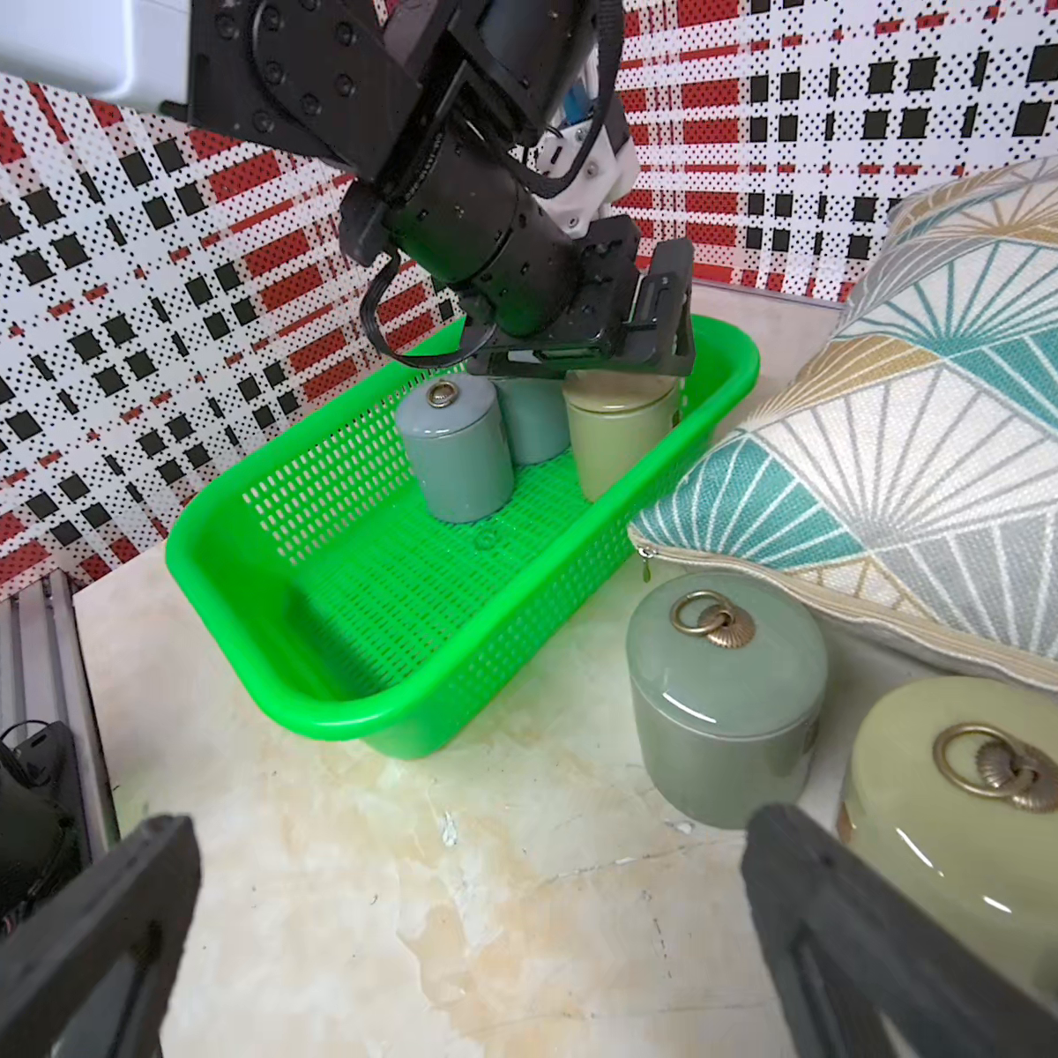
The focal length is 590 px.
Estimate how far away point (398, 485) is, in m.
0.52
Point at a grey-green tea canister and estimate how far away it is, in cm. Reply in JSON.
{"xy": [450, 428], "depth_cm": 42.1}
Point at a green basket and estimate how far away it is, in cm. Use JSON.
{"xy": [374, 614], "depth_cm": 43.4}
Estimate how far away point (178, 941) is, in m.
0.09
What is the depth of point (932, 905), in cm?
18.6
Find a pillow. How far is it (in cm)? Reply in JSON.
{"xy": [1015, 482], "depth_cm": 21.4}
